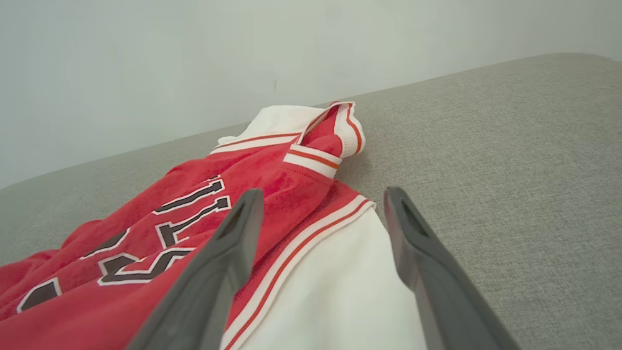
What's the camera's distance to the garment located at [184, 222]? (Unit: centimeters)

24.2 cm.

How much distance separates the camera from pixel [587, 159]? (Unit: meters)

0.201 m.

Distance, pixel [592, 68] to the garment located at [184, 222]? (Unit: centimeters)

45.9 cm.

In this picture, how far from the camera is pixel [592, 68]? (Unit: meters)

0.323 m.

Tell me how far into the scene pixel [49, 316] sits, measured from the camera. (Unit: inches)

7.7 in.

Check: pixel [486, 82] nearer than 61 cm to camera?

Yes.

